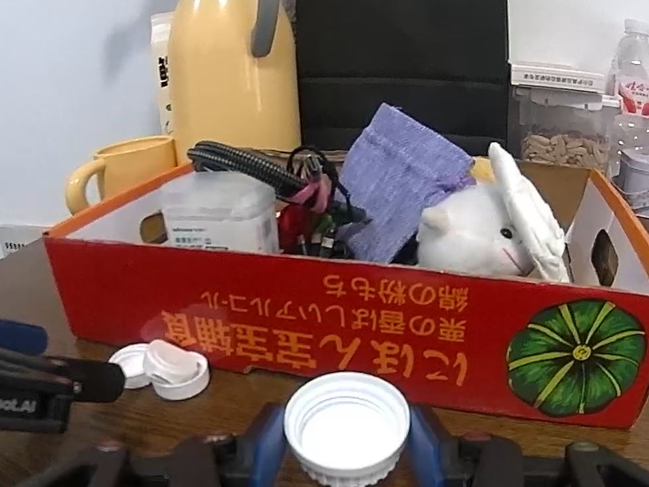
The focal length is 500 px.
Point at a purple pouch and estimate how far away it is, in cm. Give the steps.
Position in the image: (399, 170)
Opposite edges: (352, 249), (435, 132)
Apparent size = √((435 − 352)² + (249 − 132)²) = 143 px
Actual size ≈ 8.9 cm
Distance from the camera = focal length × actual size / apparent size = 500 × 8.9 / 143 = 31.1 cm
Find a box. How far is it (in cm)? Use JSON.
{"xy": [572, 353], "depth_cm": 18.6}
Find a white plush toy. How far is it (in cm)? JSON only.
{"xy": [491, 230], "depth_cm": 23.8}
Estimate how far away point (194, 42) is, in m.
0.431
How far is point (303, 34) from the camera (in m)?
0.541
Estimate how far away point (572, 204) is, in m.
0.370
